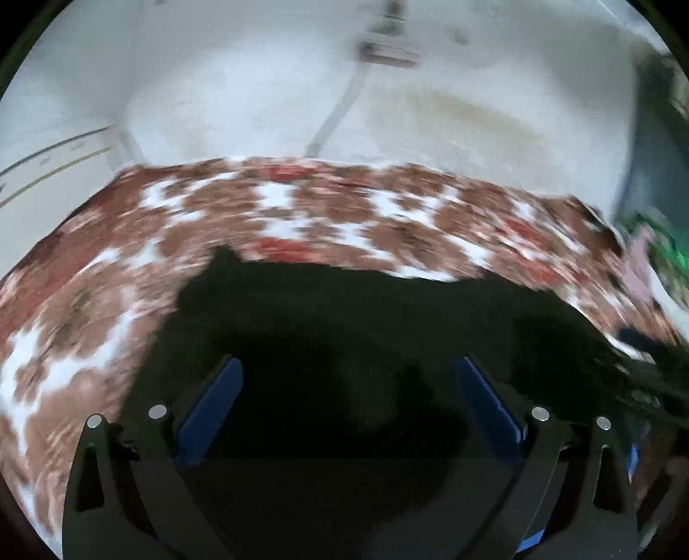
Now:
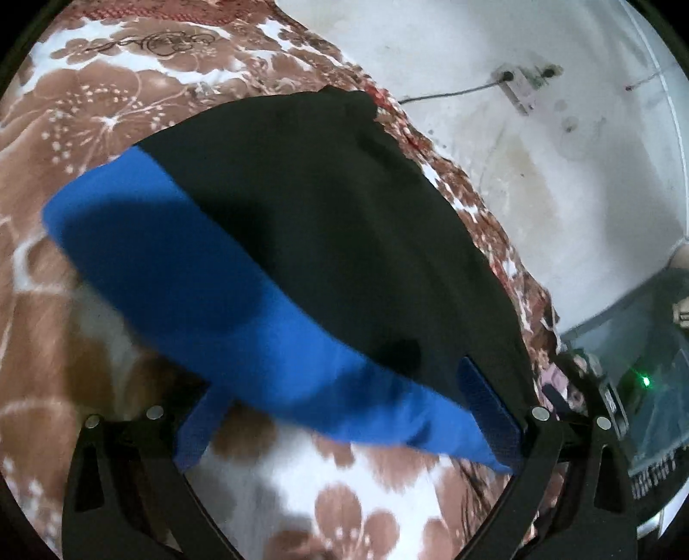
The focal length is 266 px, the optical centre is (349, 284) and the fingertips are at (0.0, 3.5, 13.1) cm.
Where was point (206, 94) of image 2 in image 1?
[117, 369]
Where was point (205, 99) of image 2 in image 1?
[120, 377]
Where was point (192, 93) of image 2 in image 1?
[110, 383]
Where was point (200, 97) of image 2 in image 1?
[116, 380]
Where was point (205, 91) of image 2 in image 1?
[116, 367]
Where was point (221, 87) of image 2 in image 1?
[128, 344]
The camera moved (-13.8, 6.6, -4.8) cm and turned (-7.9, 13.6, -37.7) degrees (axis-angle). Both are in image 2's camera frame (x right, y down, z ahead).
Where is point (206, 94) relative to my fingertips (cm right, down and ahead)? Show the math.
Match in image 1: (117, 369)
Lens distortion: too large to triangulate
Estimated depth ≈ 16.8 cm
Right of the camera ≈ -13.0 cm
Down from the camera ≈ -17.3 cm
From the fingertips = (right, down, depth) - fingertips = (-13.0, -17.3, 16.8) - (0.0, 3.5, 13.1) = (-13.0, -20.8, 3.7) cm
Would the fingertips close on that exact spot? no
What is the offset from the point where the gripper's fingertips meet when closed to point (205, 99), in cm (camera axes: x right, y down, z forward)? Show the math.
Match in image 1: (120, 377)
Lens distortion: too large to triangulate
Estimated depth ≈ 16.5 cm
Right of the camera ≈ -12.6 cm
Down from the camera ≈ -16.2 cm
From the fingertips = (right, down, depth) - fingertips = (-12.6, -16.2, 16.5) - (0.0, 3.5, 13.1) = (-12.6, -19.7, 3.4) cm
Would the fingertips close on that exact spot? no
